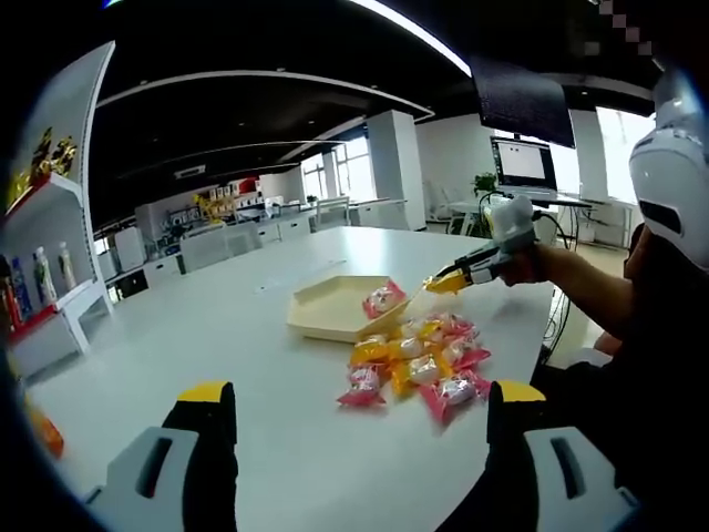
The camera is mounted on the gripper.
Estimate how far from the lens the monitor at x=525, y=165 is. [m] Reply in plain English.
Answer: The depth is 0.75 metres.
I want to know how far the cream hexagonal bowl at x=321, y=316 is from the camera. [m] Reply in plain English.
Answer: Approximately 0.40 metres.
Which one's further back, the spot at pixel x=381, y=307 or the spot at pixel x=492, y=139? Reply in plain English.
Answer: The spot at pixel x=492, y=139.
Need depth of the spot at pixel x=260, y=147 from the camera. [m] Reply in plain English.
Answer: Roughly 4.99 metres from the viewpoint.
